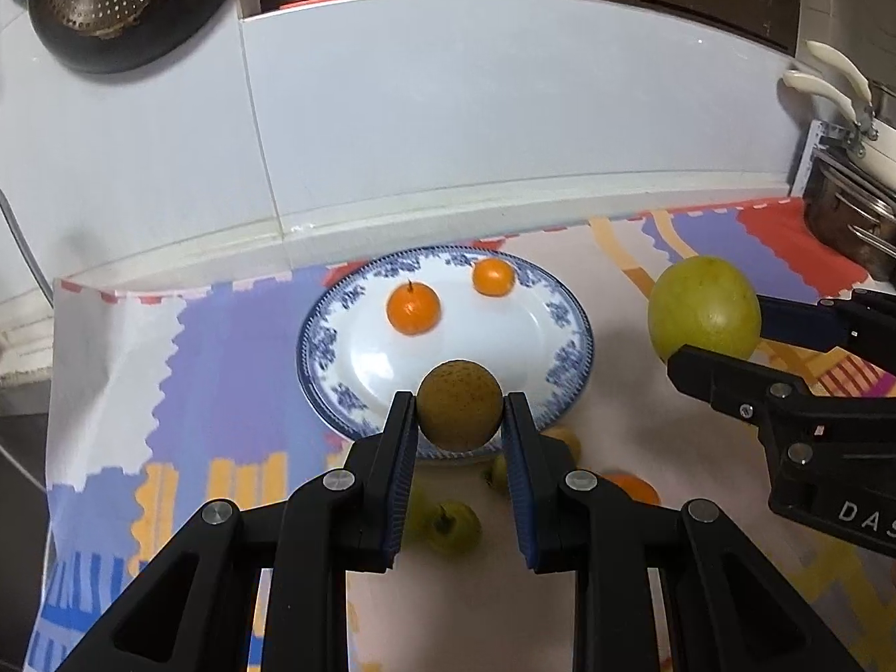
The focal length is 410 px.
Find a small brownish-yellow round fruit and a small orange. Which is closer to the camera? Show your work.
Small brownish-yellow round fruit: pixel (457, 399), depth ≈ 10.9 cm
Small orange: pixel (414, 309), depth ≈ 30.0 cm
Depths: 10.9 < 30.0
Answer: small brownish-yellow round fruit
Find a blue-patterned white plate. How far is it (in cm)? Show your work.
Pixel: (531, 336)
Opposite edges: (298, 348), (591, 332)
Span in the image = sqrt((591 - 298)^2 + (348 - 332)^2) = 293 px
Real span ≈ 22.3 cm
Depth = focal length * real span / span in the image = 410 * 22.3 / 293 = 31.2 cm
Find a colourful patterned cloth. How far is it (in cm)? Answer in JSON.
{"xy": [177, 405], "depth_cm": 25.9}
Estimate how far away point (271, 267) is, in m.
0.365
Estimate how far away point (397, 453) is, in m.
0.090
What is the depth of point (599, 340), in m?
0.308
